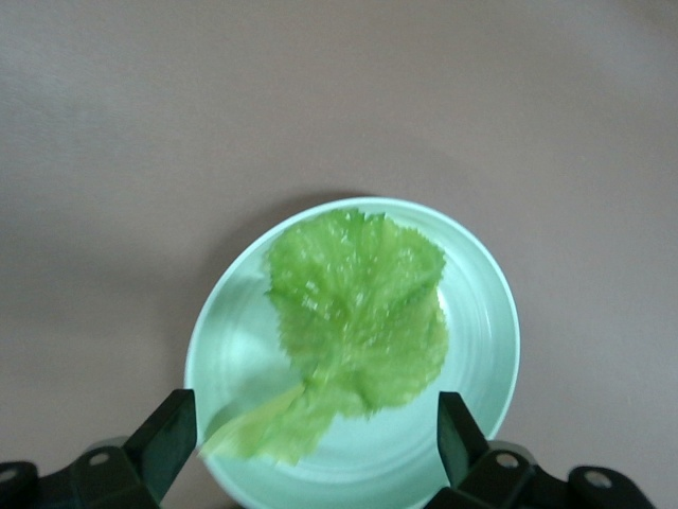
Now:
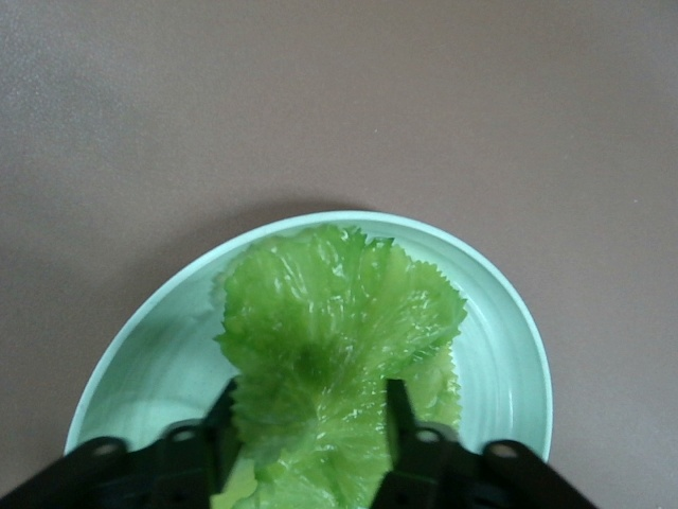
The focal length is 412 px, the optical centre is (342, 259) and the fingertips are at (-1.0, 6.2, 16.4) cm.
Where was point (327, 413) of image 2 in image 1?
[351, 341]
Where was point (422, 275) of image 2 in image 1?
[407, 237]
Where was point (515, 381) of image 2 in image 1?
[490, 310]
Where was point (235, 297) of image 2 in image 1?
[277, 265]
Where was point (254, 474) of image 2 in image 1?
[305, 384]
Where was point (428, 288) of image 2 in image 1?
[412, 246]
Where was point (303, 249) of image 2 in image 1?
[318, 228]
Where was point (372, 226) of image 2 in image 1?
[368, 206]
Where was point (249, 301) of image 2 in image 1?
[286, 267]
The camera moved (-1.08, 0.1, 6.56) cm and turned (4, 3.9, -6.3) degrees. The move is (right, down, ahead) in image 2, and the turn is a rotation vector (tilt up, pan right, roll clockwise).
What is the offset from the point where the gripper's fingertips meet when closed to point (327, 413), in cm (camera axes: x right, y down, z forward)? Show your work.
Match in image 1: (351, 341)
Lens distortion: small
With the camera's turn undone = (351, 341) rotated by (-4, -3.9, 6.3) degrees = (312, 370)
Parallax in y = 370 − 413 = -43 px
Pixels from centre = 370 − 259 = 111 px
Depth = (focal length × move down − pixels from centre × move ahead) / parallax = (412 × 0.1 − 111 × 6.56) / (-43) = (41.2 − 728.16) / (-43) = -686.96 / (-43) = 16.0 cm
Right of the camera = (x − centre x) × depth / focal length = (327 − 342) × 16.0 / 412 = -0.6 cm
Down from the camera = (y − centre y) × depth / focal length = (413 − 259) × 16.0 / 412 = 6.0 cm
Offset = (right, down, depth) − fingertips = (-0.6, 6.0, 16.0) − (-1.0, 6.2, 16.4) = (0.4, -0.2, -0.4) cm
Between the fingers? yes
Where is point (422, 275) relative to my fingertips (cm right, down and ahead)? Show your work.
Match in image 1: (407, 237)
Lens distortion: small
With the camera's turn undone = (407, 237) rotated by (-4, -3.9, 6.3) degrees = (379, 271)
Parallax in x = 379 − 422 = -43 px
Pixels from centre = 379 − 342 = 37 px
Depth = (focal length × move right − pixels from centre × move ahead) / parallax = (412 × (-1.08) − 37 × 6.56) / (-43) = (-444.96 − 242.72) / (-43) = -687.68 / (-43) = 16.0 cm
Right of the camera = (x − centre x) × depth / focal length = (422 − 342) × 16.0 / 412 = 3.1 cm
Down from the camera = (y − centre y) × depth / focal length = (275 − 259) × 16.0 / 412 = 0.6 cm
Offset = (right, down, depth) − fingertips = (3.1, 0.6, 16.0) − (-1.0, 6.2, 16.4) = (4.1, -5.6, -0.4) cm
Between the fingers? no
